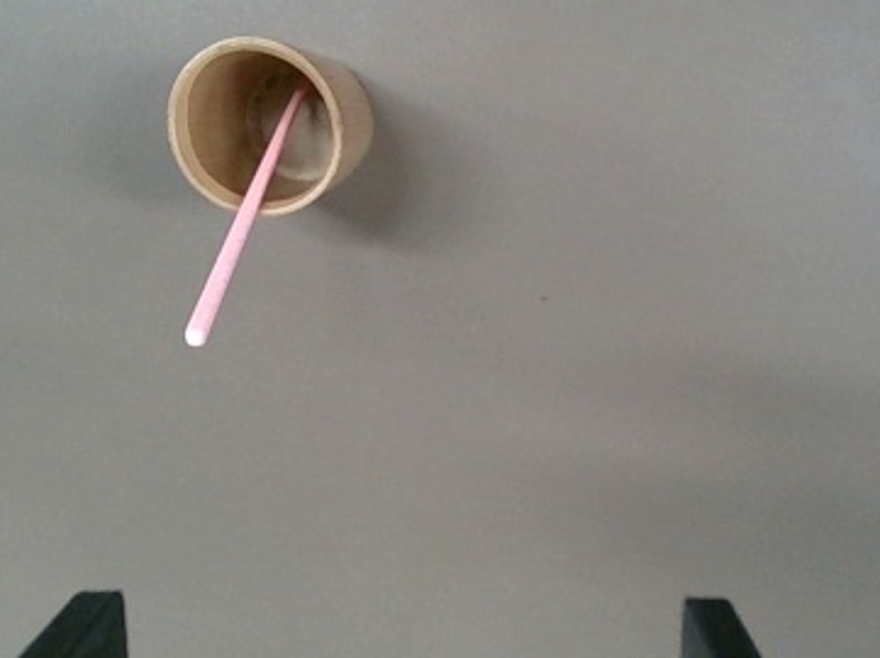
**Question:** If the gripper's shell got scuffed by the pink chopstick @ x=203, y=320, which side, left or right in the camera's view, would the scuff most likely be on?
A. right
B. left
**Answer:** B.

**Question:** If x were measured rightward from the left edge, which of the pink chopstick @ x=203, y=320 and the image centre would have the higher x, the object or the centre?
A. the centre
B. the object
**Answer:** A.

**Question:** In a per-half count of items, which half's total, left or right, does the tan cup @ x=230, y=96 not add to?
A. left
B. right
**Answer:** B.

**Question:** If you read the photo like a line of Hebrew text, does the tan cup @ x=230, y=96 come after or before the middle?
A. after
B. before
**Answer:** A.

